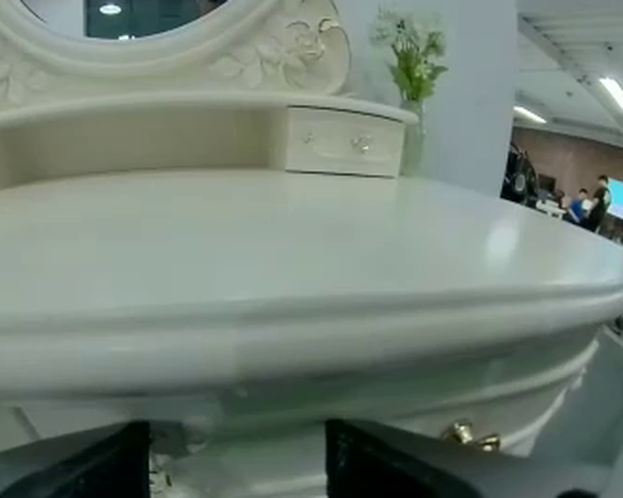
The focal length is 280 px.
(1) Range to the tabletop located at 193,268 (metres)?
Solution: I'd estimate 0.075 m.
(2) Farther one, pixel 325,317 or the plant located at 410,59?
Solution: Probably the plant located at 410,59.
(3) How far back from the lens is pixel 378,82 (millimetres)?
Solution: I'd say 472 mm.
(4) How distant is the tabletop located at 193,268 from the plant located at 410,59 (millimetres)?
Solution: That's roughly 480 mm.
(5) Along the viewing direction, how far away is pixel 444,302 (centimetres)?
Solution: 8.0 cm or so.
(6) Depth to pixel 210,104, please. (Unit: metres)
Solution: 0.293 m, roughly.
